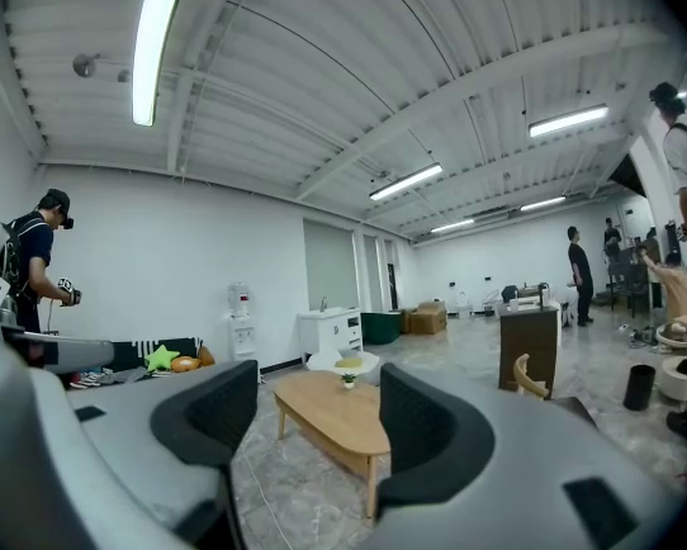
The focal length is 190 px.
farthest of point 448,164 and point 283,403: Point 448,164
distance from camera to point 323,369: 2.10 meters
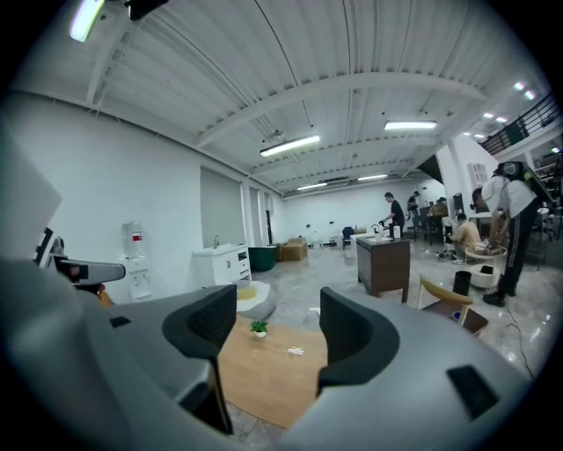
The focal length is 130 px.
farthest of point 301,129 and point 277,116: Point 301,129
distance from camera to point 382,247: 1.23 meters
